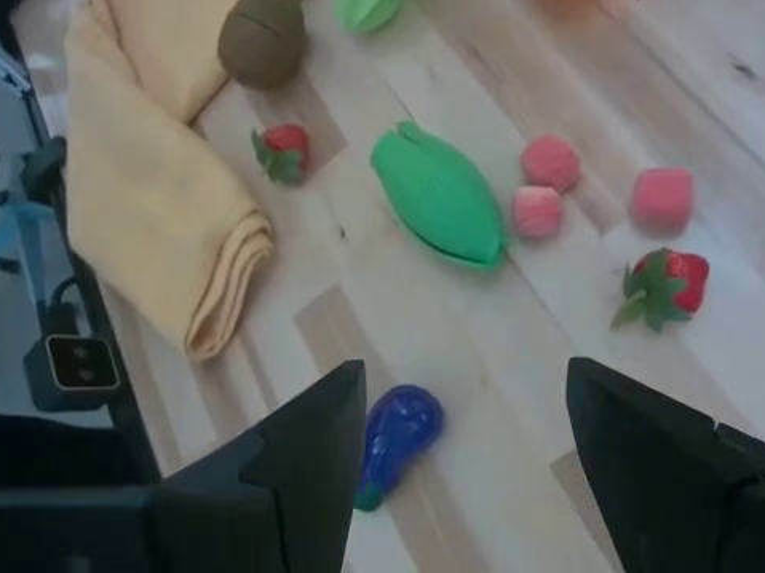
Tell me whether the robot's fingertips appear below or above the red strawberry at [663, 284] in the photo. below
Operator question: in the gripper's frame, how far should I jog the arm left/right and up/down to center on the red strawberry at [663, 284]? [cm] right: 9.6 cm; down: 2.2 cm
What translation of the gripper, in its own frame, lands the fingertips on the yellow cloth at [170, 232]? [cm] left: 18.5 cm; down: 3.4 cm; forward: 25.6 cm
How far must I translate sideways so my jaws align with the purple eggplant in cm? left: 1.6 cm
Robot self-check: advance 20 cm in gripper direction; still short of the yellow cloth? yes
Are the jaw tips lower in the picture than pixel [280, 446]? no
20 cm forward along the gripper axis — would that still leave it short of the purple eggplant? no
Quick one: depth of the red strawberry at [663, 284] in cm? 22.6 cm
